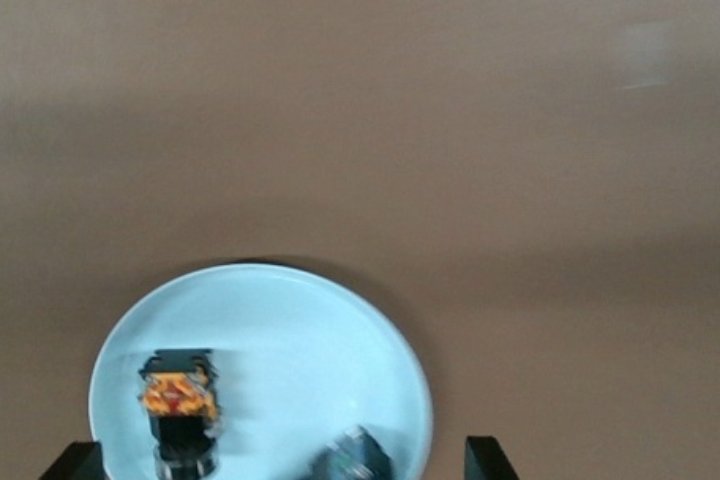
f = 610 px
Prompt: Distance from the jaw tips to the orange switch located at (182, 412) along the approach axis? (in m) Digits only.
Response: 0.147

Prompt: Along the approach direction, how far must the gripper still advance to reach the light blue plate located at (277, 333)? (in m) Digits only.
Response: 0.168

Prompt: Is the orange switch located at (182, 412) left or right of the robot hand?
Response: left

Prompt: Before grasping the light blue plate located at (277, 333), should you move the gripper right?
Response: no

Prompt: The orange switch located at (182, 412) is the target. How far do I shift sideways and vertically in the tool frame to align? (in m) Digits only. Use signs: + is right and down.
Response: (-0.065, 0.050)

